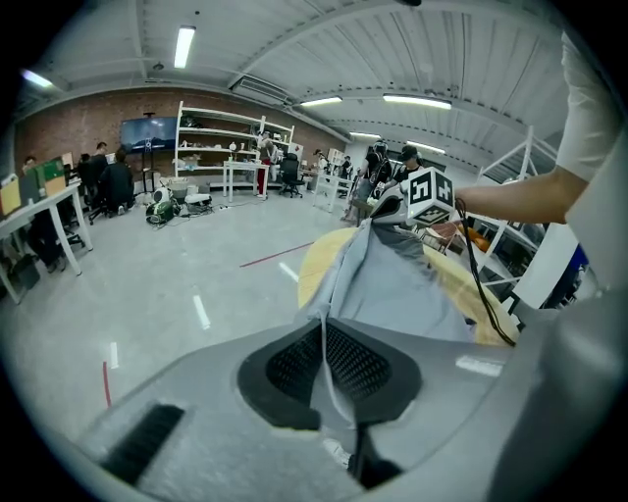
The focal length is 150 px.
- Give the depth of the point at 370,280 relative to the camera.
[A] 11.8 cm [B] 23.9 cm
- [B]
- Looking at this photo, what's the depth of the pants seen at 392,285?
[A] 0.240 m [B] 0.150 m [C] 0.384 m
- [A]
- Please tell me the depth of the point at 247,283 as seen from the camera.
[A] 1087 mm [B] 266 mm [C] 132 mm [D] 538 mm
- [A]
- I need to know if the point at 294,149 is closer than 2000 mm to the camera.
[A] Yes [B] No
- [B]
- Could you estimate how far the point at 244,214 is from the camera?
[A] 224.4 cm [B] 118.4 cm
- [A]
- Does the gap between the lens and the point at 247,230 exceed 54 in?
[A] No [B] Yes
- [B]
